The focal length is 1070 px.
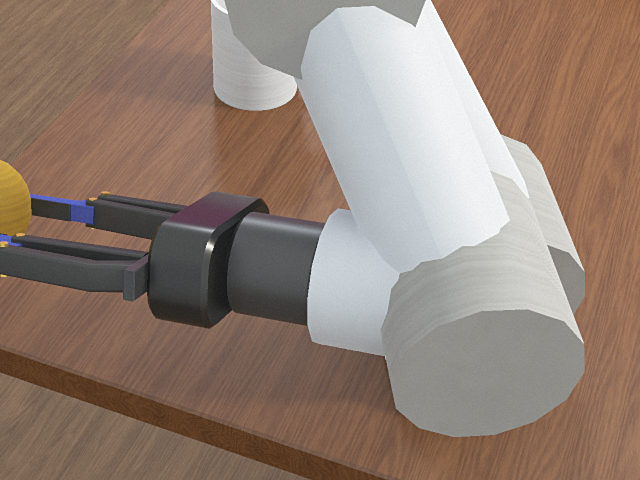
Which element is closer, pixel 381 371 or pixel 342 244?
pixel 342 244

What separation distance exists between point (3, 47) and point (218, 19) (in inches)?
51.92

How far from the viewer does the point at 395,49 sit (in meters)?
0.474

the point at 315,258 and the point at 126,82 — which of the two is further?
the point at 126,82

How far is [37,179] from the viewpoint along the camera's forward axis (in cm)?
81.9

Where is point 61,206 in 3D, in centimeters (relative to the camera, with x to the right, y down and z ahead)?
(-14.7, -1.9, 61.0)

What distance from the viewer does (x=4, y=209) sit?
57.0cm

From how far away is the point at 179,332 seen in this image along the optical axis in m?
0.710

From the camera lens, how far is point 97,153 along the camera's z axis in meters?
0.845

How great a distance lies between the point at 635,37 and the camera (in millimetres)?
1003

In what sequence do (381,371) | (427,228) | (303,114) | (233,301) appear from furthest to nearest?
(303,114)
(381,371)
(233,301)
(427,228)

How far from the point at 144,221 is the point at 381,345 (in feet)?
0.541

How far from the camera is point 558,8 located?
1036 mm

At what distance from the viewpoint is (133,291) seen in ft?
1.665

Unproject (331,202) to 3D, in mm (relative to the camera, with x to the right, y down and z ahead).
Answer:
(9, -28, 813)

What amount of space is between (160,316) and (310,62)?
145 mm

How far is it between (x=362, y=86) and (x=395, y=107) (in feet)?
0.057

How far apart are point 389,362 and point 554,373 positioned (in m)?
0.075

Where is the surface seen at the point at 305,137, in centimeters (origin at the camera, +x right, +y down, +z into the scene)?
(-1.2, -8.3, 87.1)

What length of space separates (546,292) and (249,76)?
0.456 m

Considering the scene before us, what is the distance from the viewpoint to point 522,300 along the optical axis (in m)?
0.460

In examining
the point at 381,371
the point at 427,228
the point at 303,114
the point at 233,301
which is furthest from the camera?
the point at 303,114
